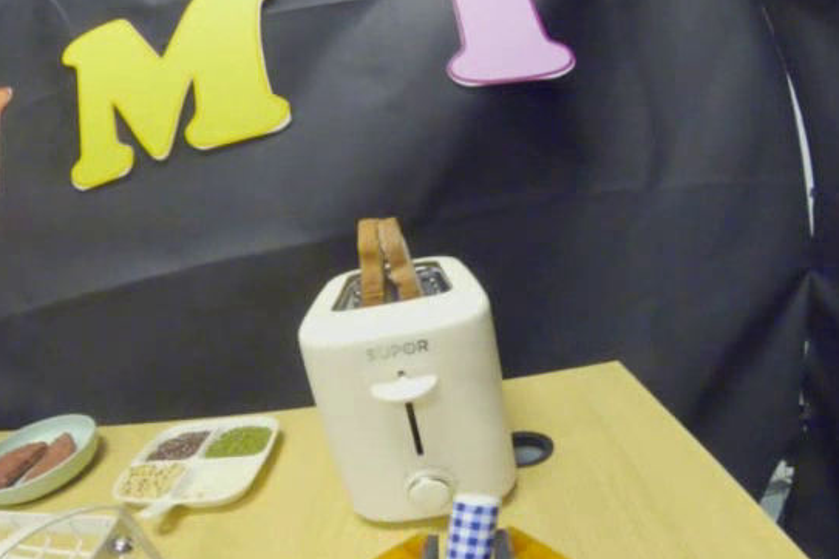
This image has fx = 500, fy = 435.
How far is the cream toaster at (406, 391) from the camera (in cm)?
31.3
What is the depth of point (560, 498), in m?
0.338
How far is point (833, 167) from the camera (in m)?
0.519
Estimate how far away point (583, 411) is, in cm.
46.8
